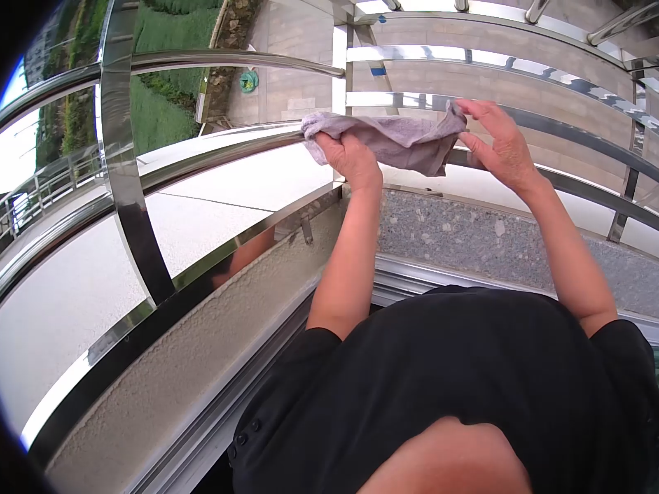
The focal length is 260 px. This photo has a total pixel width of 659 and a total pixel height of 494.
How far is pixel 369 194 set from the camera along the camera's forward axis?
1.147 feet

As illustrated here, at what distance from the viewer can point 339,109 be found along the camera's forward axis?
0.440m

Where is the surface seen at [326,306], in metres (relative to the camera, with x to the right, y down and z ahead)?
(-0.005, 0.082, 0.346)

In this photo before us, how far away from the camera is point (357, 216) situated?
35.1cm

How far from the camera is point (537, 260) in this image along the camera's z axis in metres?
0.349

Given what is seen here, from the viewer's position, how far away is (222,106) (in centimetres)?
768.5

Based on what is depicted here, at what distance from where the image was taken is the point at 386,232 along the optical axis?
19.37 inches

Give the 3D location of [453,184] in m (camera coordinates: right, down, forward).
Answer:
(0.320, -0.166, 0.595)

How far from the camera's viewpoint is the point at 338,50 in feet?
1.263

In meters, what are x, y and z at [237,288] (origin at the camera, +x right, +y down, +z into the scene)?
(-0.118, 0.052, 0.308)

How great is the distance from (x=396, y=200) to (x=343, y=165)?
15.4 cm

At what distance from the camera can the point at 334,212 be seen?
1.588 ft

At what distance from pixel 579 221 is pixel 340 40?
712 mm

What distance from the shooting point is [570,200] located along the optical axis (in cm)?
40.1

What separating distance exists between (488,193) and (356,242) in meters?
0.417
